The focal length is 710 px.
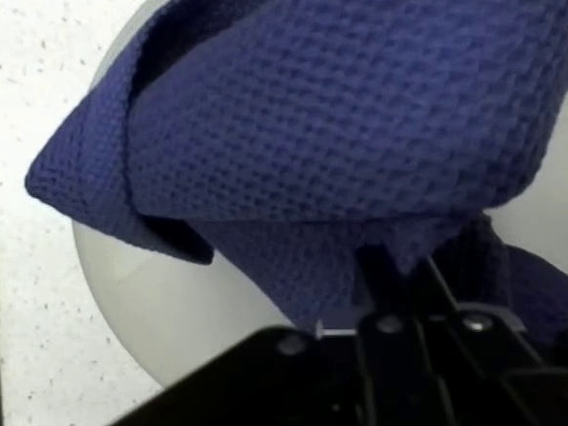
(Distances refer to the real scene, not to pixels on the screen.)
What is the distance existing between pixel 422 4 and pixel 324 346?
0.06 meters

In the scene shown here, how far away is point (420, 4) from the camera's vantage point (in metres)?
0.13

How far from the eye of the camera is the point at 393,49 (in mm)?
128

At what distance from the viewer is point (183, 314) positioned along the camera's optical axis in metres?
0.29

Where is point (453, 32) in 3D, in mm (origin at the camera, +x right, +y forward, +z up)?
(29, 125, 31)

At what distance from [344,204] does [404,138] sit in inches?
0.69

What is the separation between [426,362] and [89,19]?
0.859 ft

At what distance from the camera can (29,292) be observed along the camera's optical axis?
1.167 feet

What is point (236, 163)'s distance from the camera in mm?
145

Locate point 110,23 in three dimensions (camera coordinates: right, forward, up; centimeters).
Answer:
(-7.9, 32.3, 8.6)

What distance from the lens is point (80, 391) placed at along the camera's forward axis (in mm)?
369

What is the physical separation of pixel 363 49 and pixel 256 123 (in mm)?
26

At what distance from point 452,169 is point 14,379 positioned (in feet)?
1.01

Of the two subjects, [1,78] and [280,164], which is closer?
[280,164]

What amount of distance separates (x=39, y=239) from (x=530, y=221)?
228 millimetres

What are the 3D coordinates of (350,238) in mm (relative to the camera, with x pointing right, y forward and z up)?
(15, 163, -6)

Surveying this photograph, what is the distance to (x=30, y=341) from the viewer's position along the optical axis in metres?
0.36

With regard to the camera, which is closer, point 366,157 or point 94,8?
point 366,157

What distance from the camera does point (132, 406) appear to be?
1.218ft

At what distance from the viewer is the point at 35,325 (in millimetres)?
360
